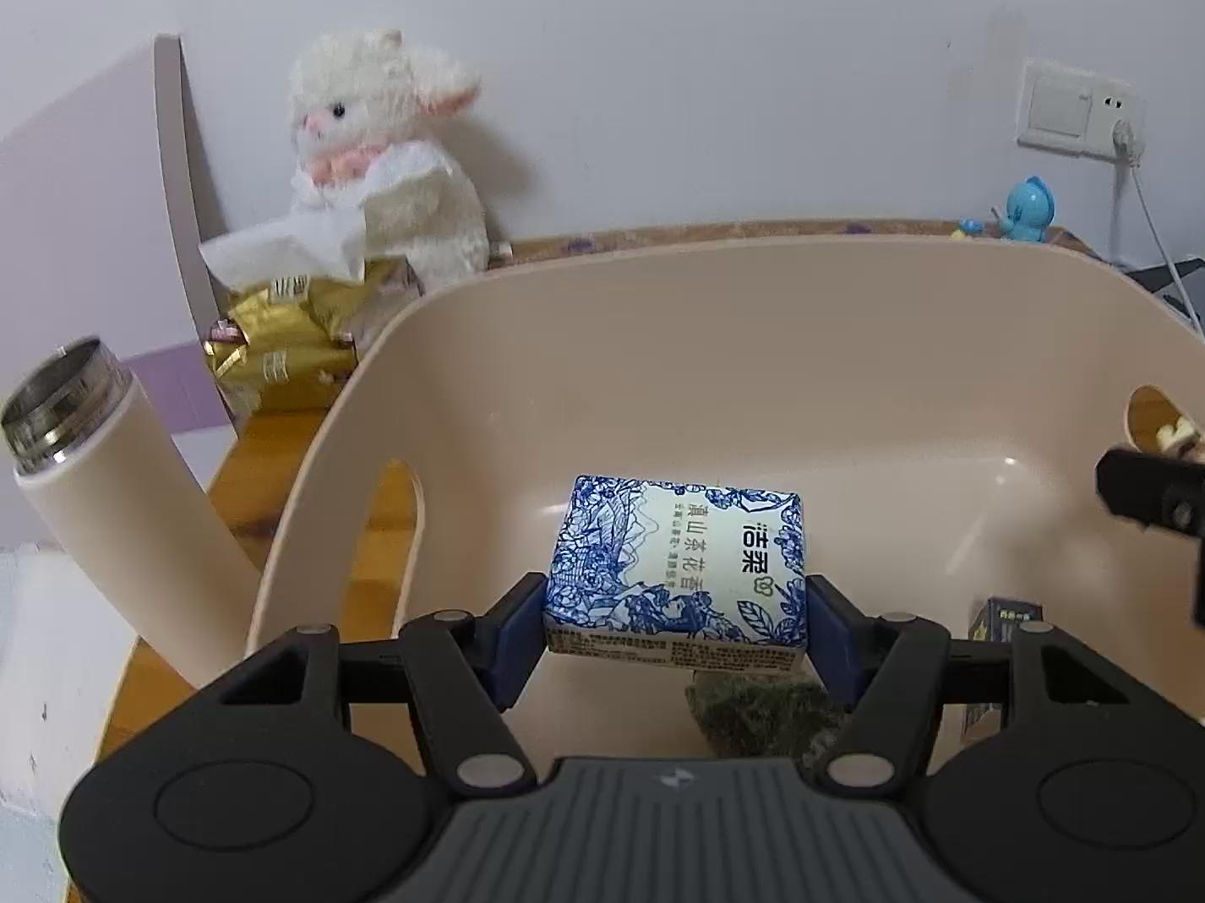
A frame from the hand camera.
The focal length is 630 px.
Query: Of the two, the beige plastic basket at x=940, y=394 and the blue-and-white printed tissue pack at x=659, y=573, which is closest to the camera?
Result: the blue-and-white printed tissue pack
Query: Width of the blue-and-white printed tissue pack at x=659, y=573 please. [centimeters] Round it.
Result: roughly 6 centimeters
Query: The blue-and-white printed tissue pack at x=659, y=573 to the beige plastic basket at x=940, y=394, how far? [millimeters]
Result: roughly 180 millimeters
